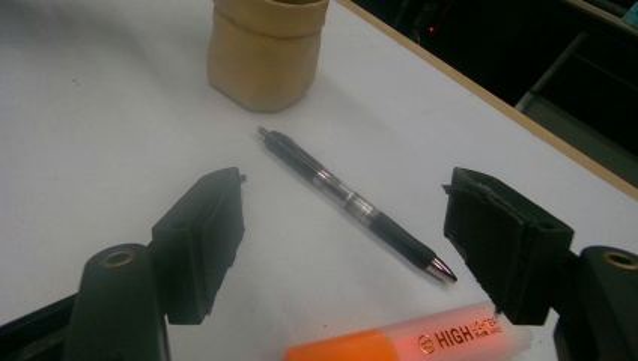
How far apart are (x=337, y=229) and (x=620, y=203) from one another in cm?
29.6

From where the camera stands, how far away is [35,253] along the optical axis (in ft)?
0.43

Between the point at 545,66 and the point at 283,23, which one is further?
the point at 545,66

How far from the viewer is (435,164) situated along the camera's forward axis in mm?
259

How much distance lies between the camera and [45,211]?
0.14 meters

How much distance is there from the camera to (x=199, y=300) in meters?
0.07

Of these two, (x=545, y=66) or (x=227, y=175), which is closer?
(x=227, y=175)

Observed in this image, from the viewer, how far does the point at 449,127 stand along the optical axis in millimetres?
311

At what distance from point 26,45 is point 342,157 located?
22.4 centimetres

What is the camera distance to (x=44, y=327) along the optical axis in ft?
0.18

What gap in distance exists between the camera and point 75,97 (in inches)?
7.76

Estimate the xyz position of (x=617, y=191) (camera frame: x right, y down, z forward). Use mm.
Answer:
(293, 11, 318)

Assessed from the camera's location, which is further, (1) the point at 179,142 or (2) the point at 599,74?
(2) the point at 599,74

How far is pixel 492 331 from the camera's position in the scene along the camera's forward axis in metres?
0.15

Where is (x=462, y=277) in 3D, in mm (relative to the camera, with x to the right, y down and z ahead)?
(83, 56, 186)

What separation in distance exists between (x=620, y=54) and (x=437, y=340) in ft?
5.22

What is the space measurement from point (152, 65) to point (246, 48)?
0.09 meters

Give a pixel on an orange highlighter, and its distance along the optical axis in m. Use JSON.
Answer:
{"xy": [410, 339], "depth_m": 0.135}
